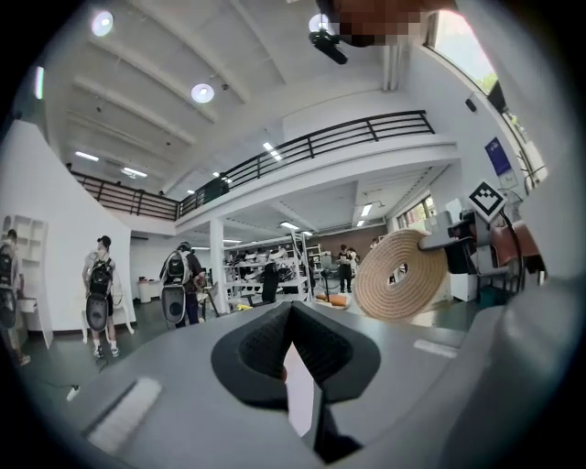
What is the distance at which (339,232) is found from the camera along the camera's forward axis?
20.222 ft

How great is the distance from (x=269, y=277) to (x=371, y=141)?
3.126m

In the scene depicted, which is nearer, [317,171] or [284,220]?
[317,171]

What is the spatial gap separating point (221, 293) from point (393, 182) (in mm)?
5029

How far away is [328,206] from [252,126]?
337.0 cm

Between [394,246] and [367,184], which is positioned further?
[367,184]

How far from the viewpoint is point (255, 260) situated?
2834mm

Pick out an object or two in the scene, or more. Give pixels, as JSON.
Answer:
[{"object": "lid", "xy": [399, 274]}]

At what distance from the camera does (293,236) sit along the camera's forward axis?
7.844 feet

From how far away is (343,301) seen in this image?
118.85 inches

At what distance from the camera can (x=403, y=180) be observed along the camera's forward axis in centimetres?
283.1

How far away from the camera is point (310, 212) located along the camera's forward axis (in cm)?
467.5

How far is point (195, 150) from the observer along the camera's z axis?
441.5 centimetres

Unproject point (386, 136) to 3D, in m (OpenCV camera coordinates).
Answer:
(1.797, -1.836, 2.008)

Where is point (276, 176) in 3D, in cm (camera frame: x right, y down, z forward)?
(-29.1, -107.1, 247.7)

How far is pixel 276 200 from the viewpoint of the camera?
270.3cm

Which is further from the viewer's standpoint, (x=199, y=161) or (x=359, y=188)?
(x=199, y=161)

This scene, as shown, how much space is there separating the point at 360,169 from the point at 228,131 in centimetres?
440.2
